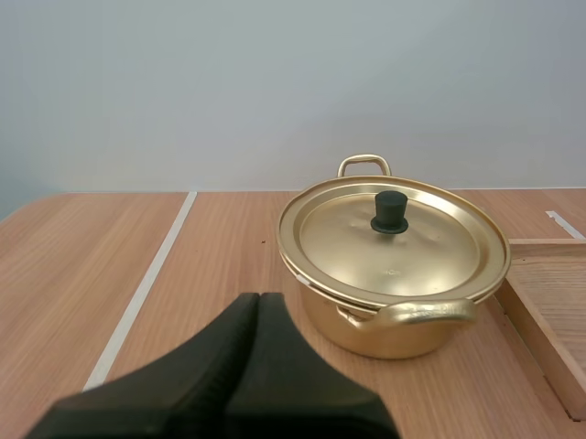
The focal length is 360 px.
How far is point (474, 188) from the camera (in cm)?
47.8
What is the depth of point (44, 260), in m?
0.361
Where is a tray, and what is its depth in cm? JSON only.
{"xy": [542, 296], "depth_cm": 29.6}
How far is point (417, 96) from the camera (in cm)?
41.1
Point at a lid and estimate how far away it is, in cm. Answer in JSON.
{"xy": [373, 241], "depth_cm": 25.5}
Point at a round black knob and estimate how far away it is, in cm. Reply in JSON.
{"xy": [389, 221], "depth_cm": 25.9}
